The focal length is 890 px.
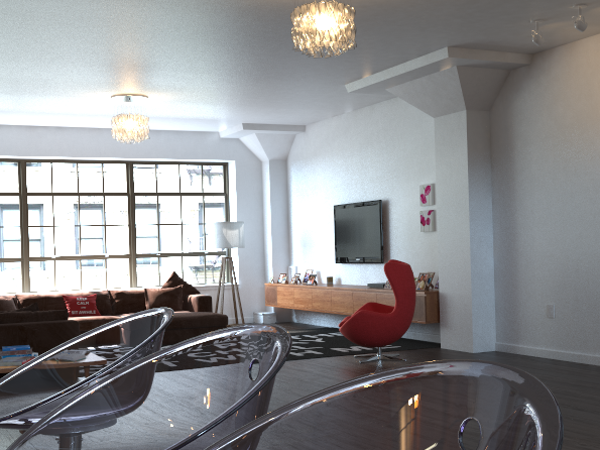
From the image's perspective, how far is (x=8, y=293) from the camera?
42.4 feet

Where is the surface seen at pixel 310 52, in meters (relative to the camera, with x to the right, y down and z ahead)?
(0.07, -1.16, 6.07)

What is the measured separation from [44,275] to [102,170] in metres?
1.79

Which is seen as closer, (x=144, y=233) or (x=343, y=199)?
(x=343, y=199)

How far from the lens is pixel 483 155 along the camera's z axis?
9.39 metres

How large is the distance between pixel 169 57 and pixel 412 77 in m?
2.54

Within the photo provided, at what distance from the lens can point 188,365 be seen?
1664mm

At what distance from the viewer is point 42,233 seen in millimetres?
13152

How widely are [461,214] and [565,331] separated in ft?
5.62

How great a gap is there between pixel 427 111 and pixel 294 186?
171 inches

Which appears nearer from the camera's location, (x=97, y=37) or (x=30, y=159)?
(x=97, y=37)

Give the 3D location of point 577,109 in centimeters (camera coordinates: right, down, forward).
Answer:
(258, -107, 825)

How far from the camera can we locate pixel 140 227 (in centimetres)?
1377

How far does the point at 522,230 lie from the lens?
29.4 ft

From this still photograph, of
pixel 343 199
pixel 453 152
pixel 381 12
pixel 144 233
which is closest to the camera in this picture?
pixel 381 12

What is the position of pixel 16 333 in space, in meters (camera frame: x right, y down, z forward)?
(-2.51, 0.96, 8.01)

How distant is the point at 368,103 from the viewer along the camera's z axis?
455 inches

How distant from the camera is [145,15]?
7050 millimetres

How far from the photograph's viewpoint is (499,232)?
366 inches

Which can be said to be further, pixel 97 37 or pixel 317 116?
pixel 317 116

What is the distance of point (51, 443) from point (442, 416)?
0.83 meters

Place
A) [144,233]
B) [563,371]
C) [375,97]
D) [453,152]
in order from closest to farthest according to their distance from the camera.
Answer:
[563,371] < [453,152] < [375,97] < [144,233]

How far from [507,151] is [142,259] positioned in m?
6.61
